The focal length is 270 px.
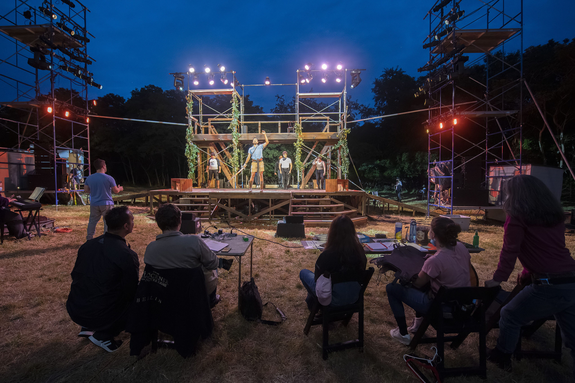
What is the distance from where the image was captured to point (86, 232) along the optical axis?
7988 mm

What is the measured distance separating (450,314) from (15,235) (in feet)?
30.7

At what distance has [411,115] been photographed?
20797 mm

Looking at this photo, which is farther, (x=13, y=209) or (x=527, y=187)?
(x=13, y=209)

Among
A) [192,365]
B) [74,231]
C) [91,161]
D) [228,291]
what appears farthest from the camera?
[91,161]

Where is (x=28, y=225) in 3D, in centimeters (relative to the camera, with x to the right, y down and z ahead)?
(-704, 93, 732)

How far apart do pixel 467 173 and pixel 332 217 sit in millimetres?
6247

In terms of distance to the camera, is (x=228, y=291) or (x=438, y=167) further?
(x=438, y=167)

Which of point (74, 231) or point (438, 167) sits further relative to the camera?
point (438, 167)

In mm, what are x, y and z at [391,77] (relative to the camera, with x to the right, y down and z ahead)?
(9840, -10804, 25375)

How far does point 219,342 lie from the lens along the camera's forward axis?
2.80 meters

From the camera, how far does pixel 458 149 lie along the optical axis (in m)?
17.7

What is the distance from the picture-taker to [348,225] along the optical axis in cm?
262

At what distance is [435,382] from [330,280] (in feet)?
3.88

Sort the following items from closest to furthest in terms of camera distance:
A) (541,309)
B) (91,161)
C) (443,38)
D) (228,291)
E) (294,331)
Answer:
1. (541,309)
2. (294,331)
3. (228,291)
4. (443,38)
5. (91,161)

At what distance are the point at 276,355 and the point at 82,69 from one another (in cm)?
1546

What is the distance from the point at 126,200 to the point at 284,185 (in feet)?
30.2

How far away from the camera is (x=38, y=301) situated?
3.69m

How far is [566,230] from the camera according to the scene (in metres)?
8.52

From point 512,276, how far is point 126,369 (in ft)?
19.8

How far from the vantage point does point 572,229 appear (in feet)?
27.3

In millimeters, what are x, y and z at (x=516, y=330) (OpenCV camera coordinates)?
(1889, 1147, 2217)

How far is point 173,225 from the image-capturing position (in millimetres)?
2592
